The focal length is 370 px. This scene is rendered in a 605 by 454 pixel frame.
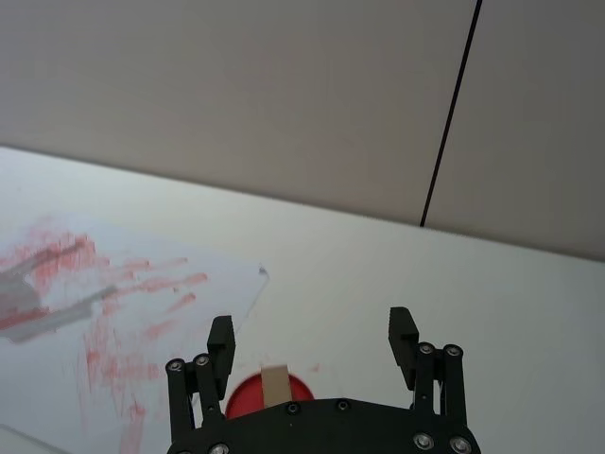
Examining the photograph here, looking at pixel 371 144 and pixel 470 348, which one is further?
pixel 371 144

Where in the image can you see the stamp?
(275, 384)

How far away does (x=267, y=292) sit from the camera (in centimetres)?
36.5

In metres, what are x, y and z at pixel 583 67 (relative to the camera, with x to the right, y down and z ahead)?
(0.264, -0.151, 0.347)

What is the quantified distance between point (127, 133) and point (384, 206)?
37.3 cm

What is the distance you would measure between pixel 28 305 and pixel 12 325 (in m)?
0.021

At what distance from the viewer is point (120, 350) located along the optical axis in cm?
31.0

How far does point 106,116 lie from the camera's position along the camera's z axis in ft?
1.709

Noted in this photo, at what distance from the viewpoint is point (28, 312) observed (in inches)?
13.18

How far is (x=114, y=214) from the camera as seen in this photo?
441 millimetres

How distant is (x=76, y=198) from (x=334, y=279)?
0.339 meters

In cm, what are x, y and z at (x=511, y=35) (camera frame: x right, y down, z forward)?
(19.7, -18.2, 34.9)

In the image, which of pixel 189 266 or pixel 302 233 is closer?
pixel 189 266

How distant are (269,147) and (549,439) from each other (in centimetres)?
40.1

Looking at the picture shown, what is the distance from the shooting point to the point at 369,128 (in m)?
0.431

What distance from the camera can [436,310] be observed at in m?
0.358

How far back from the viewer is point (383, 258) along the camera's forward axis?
40.8cm

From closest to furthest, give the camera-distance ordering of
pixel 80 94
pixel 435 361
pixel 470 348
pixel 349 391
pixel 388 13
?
pixel 435 361 < pixel 349 391 < pixel 470 348 < pixel 388 13 < pixel 80 94
